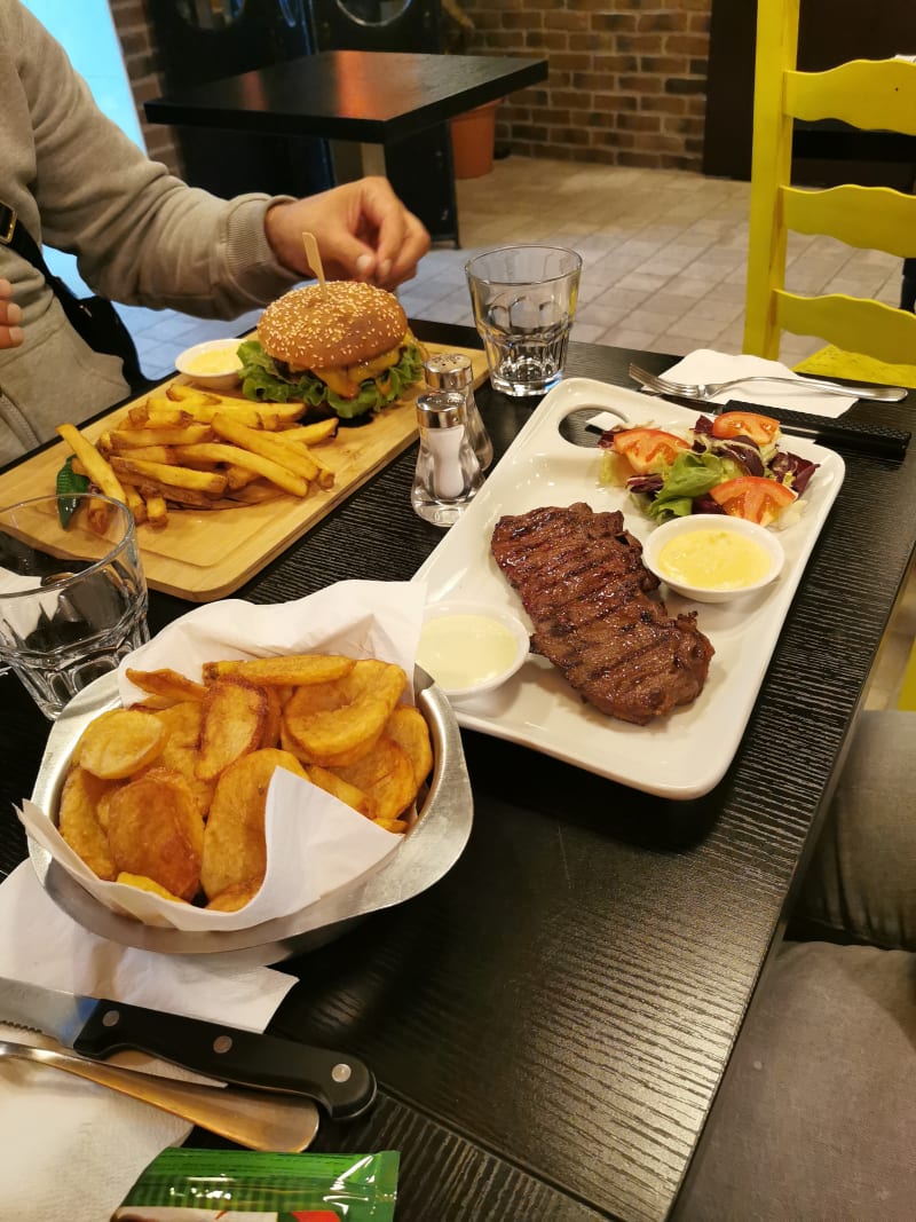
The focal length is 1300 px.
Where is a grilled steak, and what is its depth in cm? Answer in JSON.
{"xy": [601, 612], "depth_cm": 66.1}
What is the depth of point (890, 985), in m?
0.644
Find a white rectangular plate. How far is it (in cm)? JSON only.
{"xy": [727, 627], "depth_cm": 67.5}
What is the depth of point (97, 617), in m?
0.665
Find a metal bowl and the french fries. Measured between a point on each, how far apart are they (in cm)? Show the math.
Metal bowl: pixel (307, 923), depth ~ 48.9 cm
French fries: pixel (227, 761), depth ~ 52.5 cm
Offset in the image plane ~ 6.8 cm
Depth offset = 52.5 - 48.9 = 3.6 cm
Straight-line distance = sqrt(offset in the image plane**2 + depth offset**2) = sqrt(6.8**2 + 3.6**2) = 7.7 cm
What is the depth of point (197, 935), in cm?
48.3
